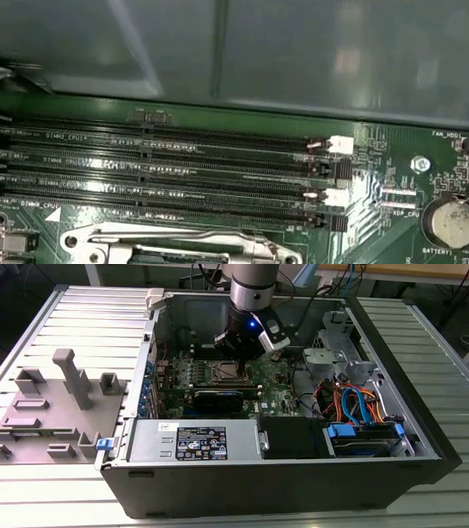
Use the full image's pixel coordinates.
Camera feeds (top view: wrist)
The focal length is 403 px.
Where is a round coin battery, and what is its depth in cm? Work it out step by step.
Pixel: (450, 219)
Edges: (445, 246), (458, 195)
Apparent size = √((458 - 445)² + (246 - 195)²) = 53 px
Actual size ≈ 2.2 cm
Depth = focal length · actual size / apparent size = 403 · 2.2 / 53 = 16.7 cm
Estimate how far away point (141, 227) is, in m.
0.170
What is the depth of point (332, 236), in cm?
17.1
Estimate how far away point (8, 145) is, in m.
0.170
